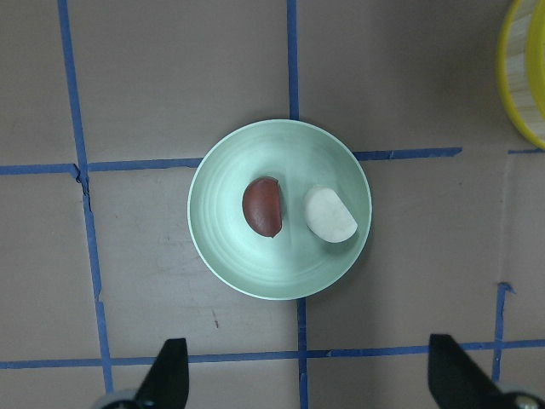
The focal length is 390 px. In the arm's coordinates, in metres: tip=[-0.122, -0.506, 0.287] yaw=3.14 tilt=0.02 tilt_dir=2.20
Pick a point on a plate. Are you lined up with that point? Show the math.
Plate: pixel (294, 264)
Where the gripper would land: (283, 222)
Error right in the picture ≈ 0.011 m
Error up in the picture ≈ -0.050 m
Picture right, in the arm's axes = (cos(yaw), sin(yaw)) = (cos(3.14), sin(3.14)) = (-1.000, 0.002)
Picture up, in the arm's axes = (-sin(yaw), cos(yaw)) = (-0.002, -1.000)
Move = error right × picture right + error up × picture up = 0.011 × (-1.000, 0.002) + (-0.050) × (-0.002, -1.000) = (-0.011, 0.050) m
Target = tip + move = (-0.122, -0.506) + (-0.011, 0.050) = (-0.133, -0.456) m
Distance to move = √((-0.011)² + 0.050²) = 0.051 m
Lined up (within 0.02 m)? 0.051 ≥ 0.02, so no
